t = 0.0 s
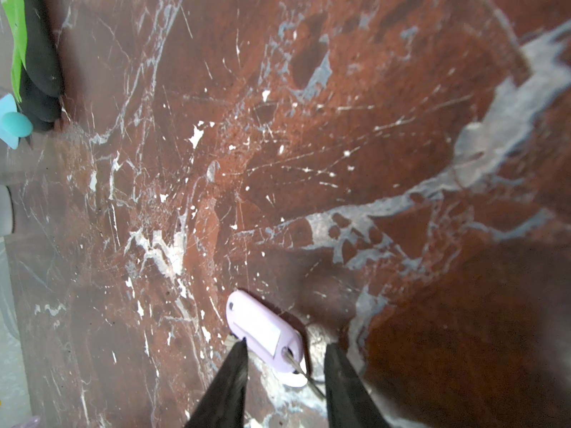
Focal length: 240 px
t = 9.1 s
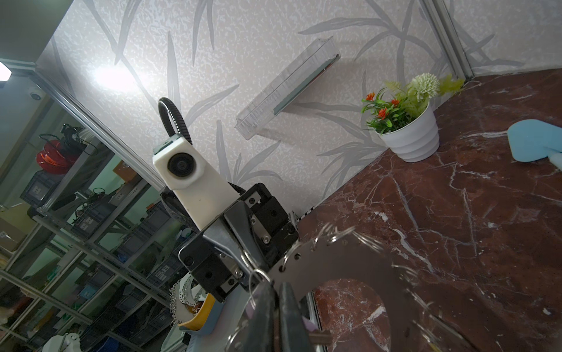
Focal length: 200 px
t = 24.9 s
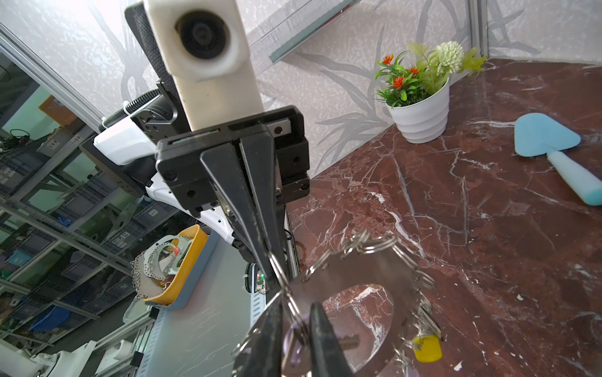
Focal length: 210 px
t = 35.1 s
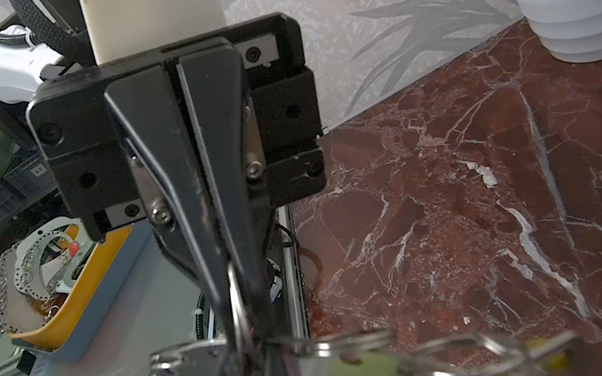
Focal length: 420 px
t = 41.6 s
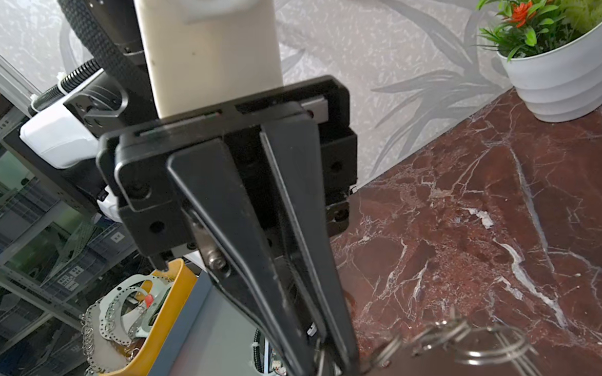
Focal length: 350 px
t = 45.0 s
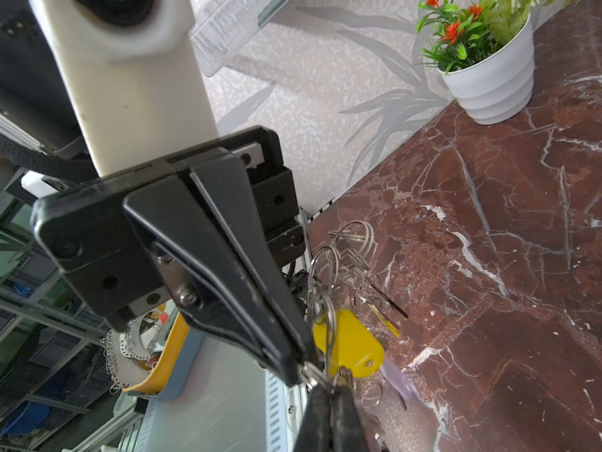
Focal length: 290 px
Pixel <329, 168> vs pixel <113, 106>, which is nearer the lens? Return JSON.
{"result": "pixel <113, 106>"}
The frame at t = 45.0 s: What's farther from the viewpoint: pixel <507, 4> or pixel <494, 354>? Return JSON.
{"result": "pixel <507, 4>"}
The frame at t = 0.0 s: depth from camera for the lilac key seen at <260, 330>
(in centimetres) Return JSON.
{"result_cm": 11.4}
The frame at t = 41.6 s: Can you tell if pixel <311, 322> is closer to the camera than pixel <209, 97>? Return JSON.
{"result": true}
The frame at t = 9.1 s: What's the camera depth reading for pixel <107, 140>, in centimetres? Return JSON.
{"result_cm": 69.3}
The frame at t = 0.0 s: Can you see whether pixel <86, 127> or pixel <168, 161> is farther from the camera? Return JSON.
{"result": "pixel <86, 127>"}
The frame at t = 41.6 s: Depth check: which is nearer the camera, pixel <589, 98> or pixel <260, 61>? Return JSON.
{"result": "pixel <260, 61>"}
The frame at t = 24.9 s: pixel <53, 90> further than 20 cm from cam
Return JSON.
{"result": true}
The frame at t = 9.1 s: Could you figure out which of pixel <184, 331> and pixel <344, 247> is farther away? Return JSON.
{"result": "pixel <184, 331>"}
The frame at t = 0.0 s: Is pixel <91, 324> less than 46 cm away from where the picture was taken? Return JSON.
{"result": true}
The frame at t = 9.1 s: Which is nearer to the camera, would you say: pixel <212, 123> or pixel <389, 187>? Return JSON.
{"result": "pixel <389, 187>"}
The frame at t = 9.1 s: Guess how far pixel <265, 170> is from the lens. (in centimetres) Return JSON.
{"result_cm": 77.0}
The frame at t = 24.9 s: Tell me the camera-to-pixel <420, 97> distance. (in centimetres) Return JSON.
{"result_cm": 48.3}
